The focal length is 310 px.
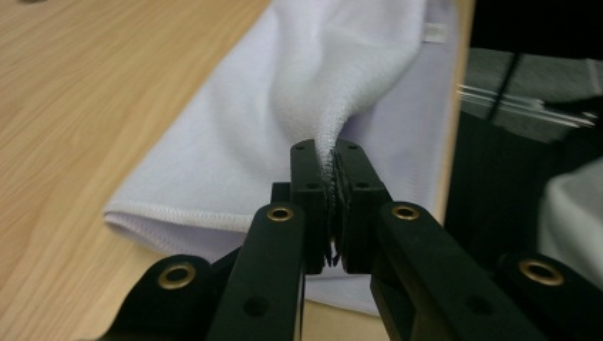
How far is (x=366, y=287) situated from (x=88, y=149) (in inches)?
9.05

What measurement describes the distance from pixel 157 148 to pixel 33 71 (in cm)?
19.2

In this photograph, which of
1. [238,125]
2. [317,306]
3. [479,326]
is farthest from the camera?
[238,125]

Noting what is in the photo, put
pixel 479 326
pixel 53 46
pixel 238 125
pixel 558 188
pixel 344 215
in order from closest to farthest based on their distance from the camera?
pixel 479 326
pixel 344 215
pixel 238 125
pixel 558 188
pixel 53 46

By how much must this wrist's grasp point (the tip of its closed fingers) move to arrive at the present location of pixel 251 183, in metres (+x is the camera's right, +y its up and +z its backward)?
(-0.044, -0.007, -0.097)

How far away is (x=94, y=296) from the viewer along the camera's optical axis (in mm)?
176

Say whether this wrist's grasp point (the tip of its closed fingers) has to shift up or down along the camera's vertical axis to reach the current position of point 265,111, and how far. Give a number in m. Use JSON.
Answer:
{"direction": "up", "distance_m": 0.048}

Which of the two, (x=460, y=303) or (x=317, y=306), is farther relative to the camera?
(x=317, y=306)

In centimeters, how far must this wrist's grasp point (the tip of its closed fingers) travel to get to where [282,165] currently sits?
10.3

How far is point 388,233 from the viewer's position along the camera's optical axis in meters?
0.07

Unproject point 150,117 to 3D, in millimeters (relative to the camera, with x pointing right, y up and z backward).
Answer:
(-129, 46, -261)

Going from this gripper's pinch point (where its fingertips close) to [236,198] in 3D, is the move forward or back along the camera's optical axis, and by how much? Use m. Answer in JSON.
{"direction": "forward", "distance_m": 0.091}

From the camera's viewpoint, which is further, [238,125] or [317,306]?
[238,125]

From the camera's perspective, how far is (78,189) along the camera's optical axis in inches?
8.62

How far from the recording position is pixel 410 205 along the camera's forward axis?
0.08m

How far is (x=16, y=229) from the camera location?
0.20 meters

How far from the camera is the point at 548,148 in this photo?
313mm

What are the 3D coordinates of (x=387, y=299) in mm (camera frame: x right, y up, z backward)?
(21, -31, -75)

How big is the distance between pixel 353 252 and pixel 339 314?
0.10 m

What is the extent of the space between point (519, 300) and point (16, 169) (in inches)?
12.18

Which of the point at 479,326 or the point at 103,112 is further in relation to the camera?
the point at 103,112

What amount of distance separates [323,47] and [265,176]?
128 mm

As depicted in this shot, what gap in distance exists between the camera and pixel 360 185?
0.09 m

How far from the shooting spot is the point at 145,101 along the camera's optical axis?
0.895 ft

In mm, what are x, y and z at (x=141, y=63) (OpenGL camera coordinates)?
(-160, 108, -306)

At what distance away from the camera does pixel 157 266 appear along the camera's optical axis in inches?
2.49

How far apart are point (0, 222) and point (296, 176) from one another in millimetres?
231
